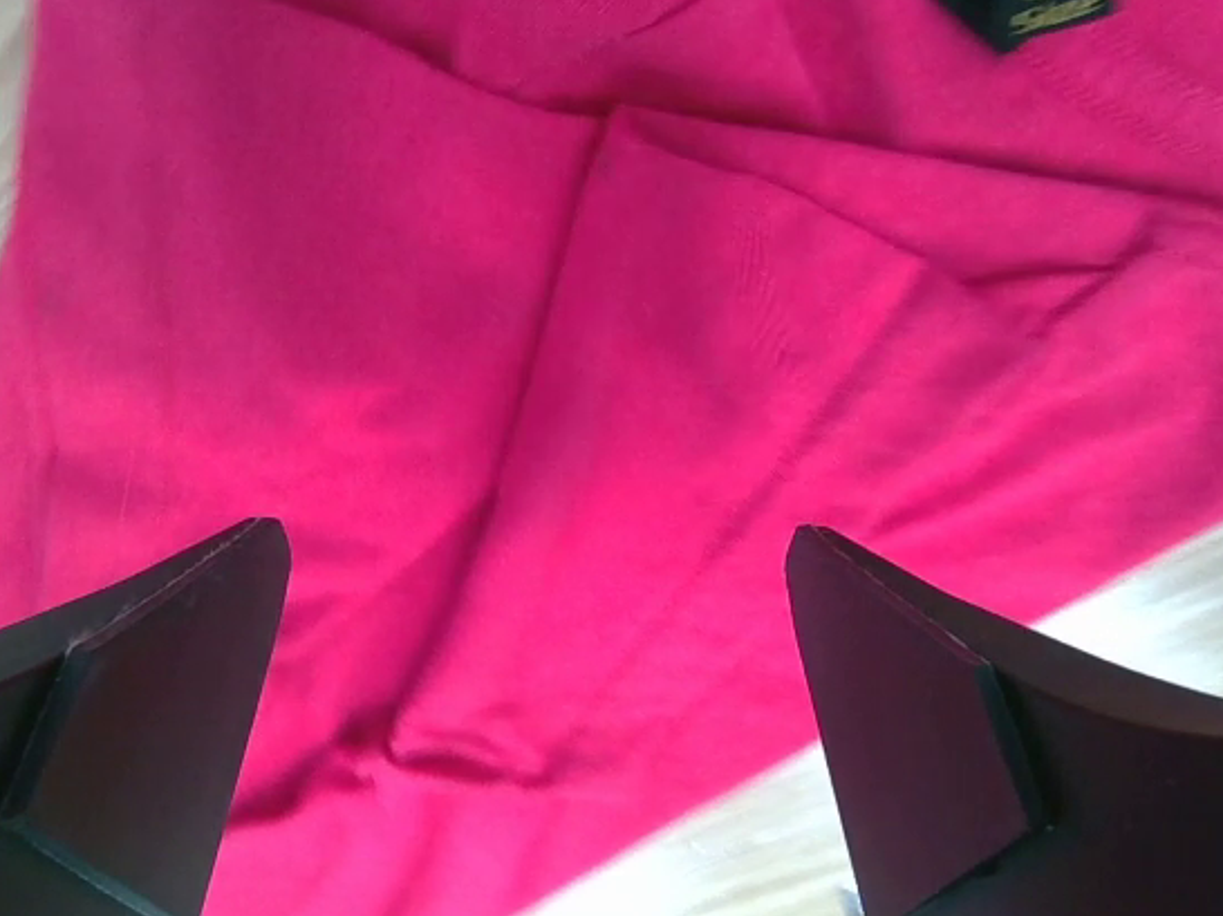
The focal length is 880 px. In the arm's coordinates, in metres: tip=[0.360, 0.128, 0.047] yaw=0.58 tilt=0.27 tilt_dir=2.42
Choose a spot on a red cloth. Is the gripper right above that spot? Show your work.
Red cloth: at (552, 256)
Spot straight below the gripper: (547, 433)
Gap right in the image ≈ 0.001 m
Gap up in the image ≈ 0.036 m
Image right, in the arm's axes = (cos(yaw), sin(yaw)) = (cos(0.58), sin(0.58)) = (0.836, 0.548)
Image up, in the arm's axes = (-sin(yaw), cos(yaw)) = (-0.548, 0.836)
Move = gap right × image right + gap up × image up = 0.001 × (0.836, 0.548) + 0.036 × (-0.548, 0.836) = (-0.019, 0.031) m
Target = tip + move = (0.360, 0.128) + (-0.019, 0.031) = (0.341, 0.159) m
Distance to move = √((-0.019)² + 0.031²) = 0.036 m
Lined up (within 0.02 m)? 0.036 ≥ 0.02, so no
